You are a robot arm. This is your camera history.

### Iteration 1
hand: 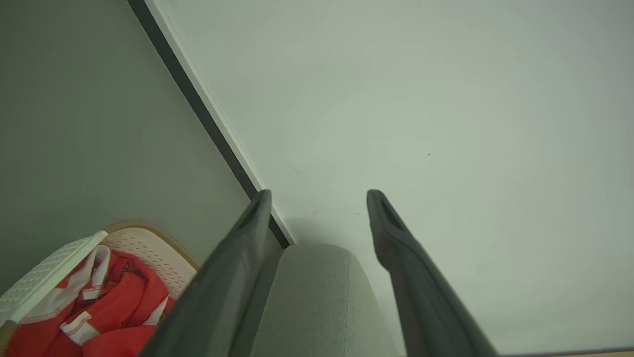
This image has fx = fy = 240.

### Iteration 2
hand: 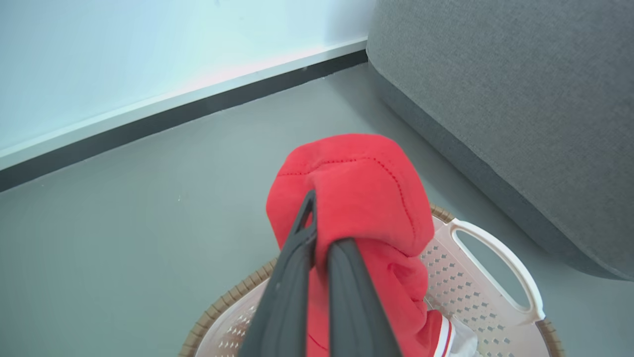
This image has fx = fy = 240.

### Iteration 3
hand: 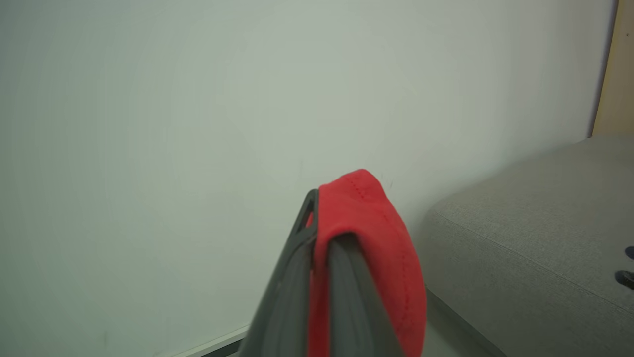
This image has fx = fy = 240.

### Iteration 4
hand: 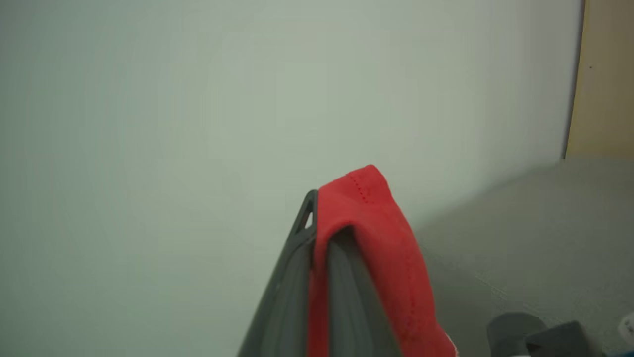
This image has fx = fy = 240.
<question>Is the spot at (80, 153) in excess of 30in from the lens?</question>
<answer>No</answer>
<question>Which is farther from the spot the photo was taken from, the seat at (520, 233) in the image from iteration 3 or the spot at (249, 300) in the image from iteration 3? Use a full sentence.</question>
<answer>Ranking the seat at (520, 233) in the image from iteration 3 and the spot at (249, 300) in the image from iteration 3 by depth, the farther comes out as the spot at (249, 300) in the image from iteration 3.</answer>
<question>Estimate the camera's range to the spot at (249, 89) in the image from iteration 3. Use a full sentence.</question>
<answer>The z-distance from the camera to the spot at (249, 89) in the image from iteration 3 is 19.2in.</answer>
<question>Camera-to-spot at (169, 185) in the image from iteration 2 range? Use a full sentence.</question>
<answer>The spot at (169, 185) in the image from iteration 2 appears at a camera distance of 15.1in.</answer>
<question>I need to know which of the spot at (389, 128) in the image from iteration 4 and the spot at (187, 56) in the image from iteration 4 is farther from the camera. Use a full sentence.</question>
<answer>Between the spot at (389, 128) in the image from iteration 4 and the spot at (187, 56) in the image from iteration 4, the greater distance from the camera belongs to the spot at (389, 128) in the image from iteration 4.</answer>
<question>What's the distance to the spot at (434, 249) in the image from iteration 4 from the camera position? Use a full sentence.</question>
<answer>The spot at (434, 249) in the image from iteration 4 appears at a camera distance of 22.8in.</answer>
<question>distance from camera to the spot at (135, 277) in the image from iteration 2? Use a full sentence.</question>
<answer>The spot at (135, 277) in the image from iteration 2 lies at roughly 12.3in from the camera.</answer>
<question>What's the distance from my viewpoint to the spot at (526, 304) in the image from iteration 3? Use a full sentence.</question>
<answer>Relative to the camera, the spot at (526, 304) in the image from iteration 3 sits at a depth of 15.8in.</answer>
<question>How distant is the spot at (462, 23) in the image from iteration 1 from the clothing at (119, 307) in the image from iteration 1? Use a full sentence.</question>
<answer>The clothing at (119, 307) in the image from iteration 1 and the spot at (462, 23) in the image from iteration 1 are 31.8in apart.</answer>
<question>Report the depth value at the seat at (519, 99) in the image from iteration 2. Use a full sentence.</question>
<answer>In camera coordinates, the seat at (519, 99) in the image from iteration 2 has a depth of 10.7in.</answer>
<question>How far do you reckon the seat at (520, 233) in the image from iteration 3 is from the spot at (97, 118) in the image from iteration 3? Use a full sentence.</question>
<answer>A string stretched from the seat at (520, 233) in the image from iteration 3 to the spot at (97, 118) in the image from iteration 3 would measure 32.0in.</answer>
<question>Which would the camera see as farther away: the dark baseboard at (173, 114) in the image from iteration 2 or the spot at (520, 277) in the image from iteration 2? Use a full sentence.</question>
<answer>Looking at the dark baseboard at (173, 114) in the image from iteration 2 and the spot at (520, 277) in the image from iteration 2, the one further back is the dark baseboard at (173, 114) in the image from iteration 2.</answer>
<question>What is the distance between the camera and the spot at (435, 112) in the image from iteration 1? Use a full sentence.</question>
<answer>The camera sees the spot at (435, 112) in the image from iteration 1 at a depth of 22.6in.</answer>
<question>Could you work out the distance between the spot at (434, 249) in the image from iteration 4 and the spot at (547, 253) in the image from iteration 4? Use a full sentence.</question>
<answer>The vector from the spot at (434, 249) in the image from iteration 4 to the spot at (547, 253) in the image from iteration 4 has a length of 8.8in.</answer>
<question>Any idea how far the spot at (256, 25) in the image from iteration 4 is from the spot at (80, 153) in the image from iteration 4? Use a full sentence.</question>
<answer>The segment joining the spot at (256, 25) in the image from iteration 4 and the spot at (80, 153) in the image from iteration 4 has a length of 16.4in.</answer>
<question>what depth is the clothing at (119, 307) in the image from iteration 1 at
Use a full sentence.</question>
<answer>Measured from the camera, the clothing at (119, 307) in the image from iteration 1 is 14.2in away.</answer>
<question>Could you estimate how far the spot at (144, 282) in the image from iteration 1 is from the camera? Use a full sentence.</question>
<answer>Measured from the camera, the spot at (144, 282) in the image from iteration 1 is 15.6in away.</answer>
